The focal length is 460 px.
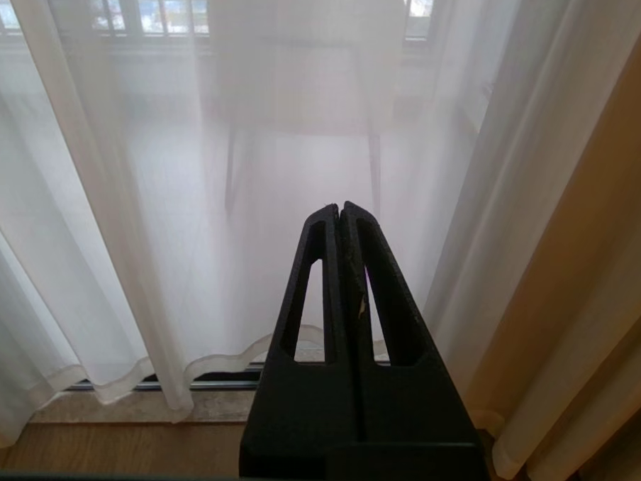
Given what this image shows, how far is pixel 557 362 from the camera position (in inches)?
33.86

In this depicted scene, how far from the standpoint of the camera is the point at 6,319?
887mm

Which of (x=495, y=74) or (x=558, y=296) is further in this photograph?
(x=558, y=296)

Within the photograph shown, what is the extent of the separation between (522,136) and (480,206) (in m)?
0.15

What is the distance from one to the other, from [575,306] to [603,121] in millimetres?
368

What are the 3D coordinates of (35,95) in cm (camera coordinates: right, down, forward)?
(-38.1, -19.3, 58.3)

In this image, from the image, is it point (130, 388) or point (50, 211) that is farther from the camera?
point (130, 388)

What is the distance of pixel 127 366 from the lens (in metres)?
1.08

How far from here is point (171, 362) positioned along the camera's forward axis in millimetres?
945

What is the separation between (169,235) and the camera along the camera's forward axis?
765 millimetres

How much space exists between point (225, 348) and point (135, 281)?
15.13 inches

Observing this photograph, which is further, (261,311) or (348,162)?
(261,311)

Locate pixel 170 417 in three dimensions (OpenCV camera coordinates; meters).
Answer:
(-0.362, 0.427, 1.073)

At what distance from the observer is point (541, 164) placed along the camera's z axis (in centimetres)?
61.4

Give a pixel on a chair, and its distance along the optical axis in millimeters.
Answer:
(303, 67), 614 millimeters

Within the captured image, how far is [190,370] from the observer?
1055 mm

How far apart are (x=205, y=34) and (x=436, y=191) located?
0.46 m

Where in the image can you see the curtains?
(59,193)

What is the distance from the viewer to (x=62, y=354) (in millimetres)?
1016
